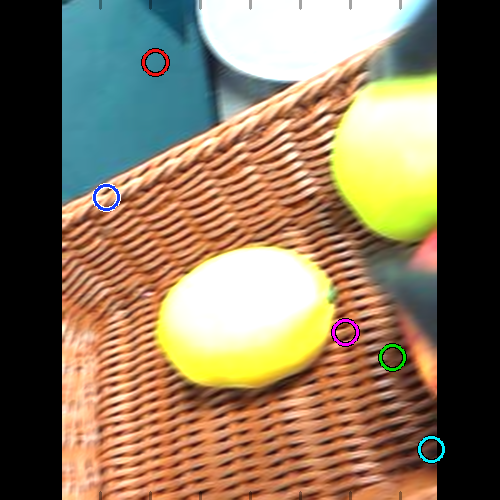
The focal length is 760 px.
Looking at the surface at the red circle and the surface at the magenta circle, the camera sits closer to the surface at the magenta circle.
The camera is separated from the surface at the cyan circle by 0.296 m.
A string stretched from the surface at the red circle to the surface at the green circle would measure 0.272 m.
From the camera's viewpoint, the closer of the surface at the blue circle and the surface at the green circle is the surface at the green circle.
